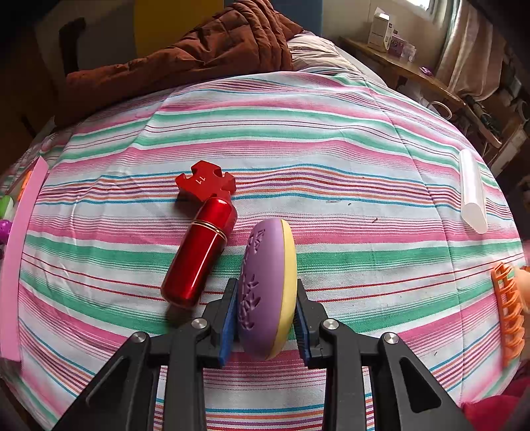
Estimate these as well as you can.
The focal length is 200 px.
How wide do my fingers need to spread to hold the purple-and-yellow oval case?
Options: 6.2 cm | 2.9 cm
2.9 cm

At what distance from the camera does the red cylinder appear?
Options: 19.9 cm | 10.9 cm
10.9 cm

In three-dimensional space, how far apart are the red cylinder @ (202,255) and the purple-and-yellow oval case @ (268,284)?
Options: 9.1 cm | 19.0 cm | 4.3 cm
4.3 cm

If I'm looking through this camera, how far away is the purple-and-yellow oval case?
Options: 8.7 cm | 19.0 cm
8.7 cm

